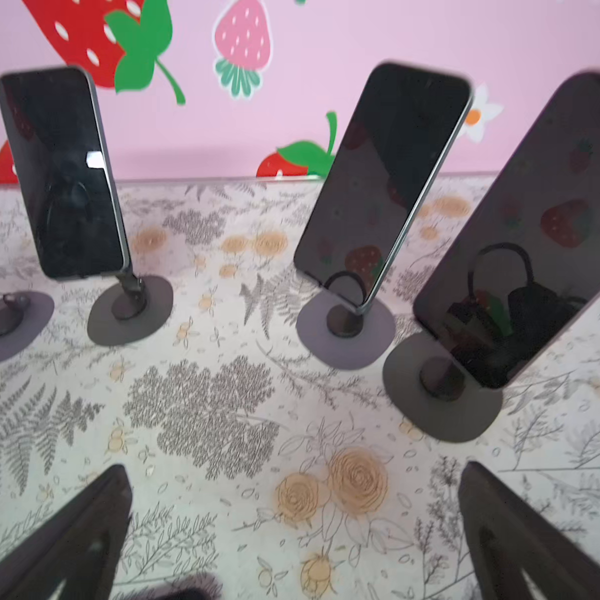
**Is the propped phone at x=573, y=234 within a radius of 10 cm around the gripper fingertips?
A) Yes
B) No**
B

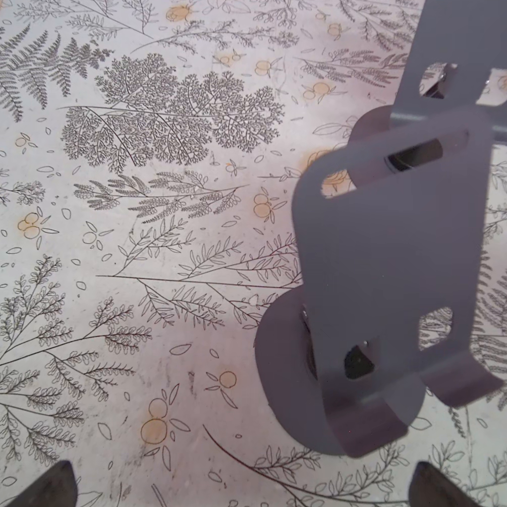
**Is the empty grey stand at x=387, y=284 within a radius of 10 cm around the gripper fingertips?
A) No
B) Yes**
B

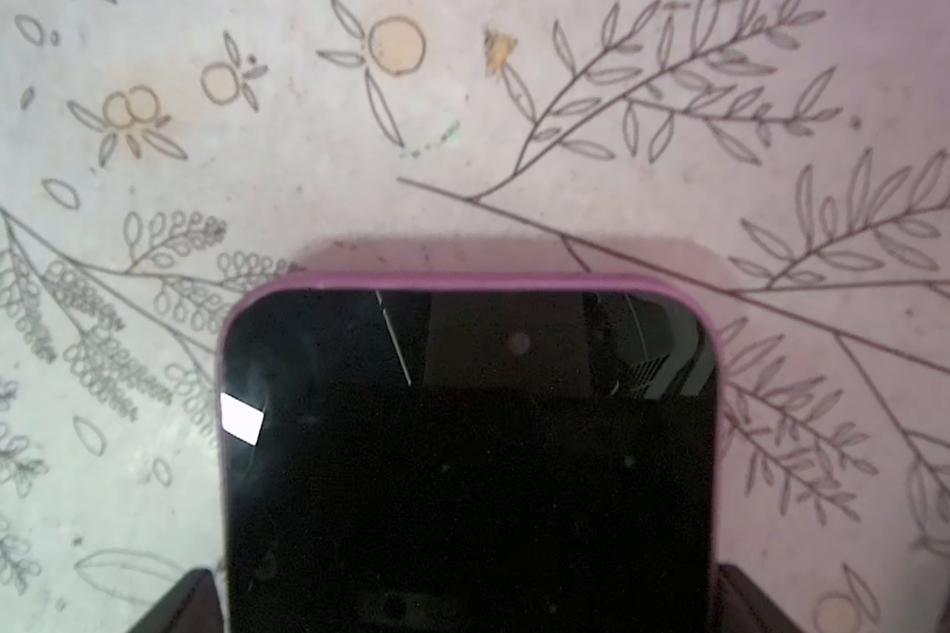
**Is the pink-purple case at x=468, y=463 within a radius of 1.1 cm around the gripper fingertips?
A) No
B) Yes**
A

